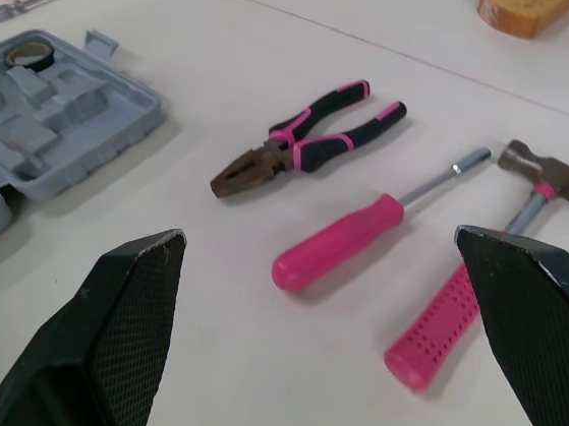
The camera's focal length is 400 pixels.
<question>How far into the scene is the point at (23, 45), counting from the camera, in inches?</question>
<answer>About 14.8 in from the camera.</answer>
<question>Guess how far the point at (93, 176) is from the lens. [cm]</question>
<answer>Around 27.9 cm.</answer>
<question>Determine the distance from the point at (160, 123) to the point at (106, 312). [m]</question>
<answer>Roughly 0.274 m in a straight line.</answer>
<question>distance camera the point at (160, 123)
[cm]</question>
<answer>The camera is 31.3 cm from the point at (160, 123).</answer>
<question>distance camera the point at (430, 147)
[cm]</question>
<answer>Somewhere near 28.6 cm.</answer>
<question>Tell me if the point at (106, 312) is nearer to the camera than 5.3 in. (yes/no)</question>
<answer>Yes</answer>
